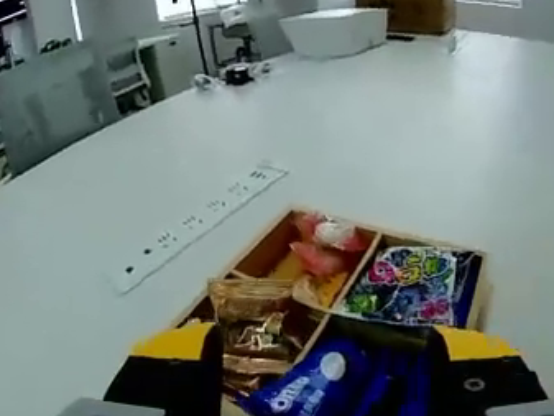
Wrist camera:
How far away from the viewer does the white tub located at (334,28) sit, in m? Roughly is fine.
The white tub located at (334,28) lies at roughly 1.03 m from the camera.
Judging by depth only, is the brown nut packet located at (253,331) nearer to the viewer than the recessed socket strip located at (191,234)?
Yes
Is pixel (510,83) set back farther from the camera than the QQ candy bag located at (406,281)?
Yes
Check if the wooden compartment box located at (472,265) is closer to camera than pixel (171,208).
Yes
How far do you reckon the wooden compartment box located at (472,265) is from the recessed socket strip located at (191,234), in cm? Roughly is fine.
From the wooden compartment box located at (472,265) to the recessed socket strip located at (191,234) it is 31 cm.
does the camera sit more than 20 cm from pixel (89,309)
Yes
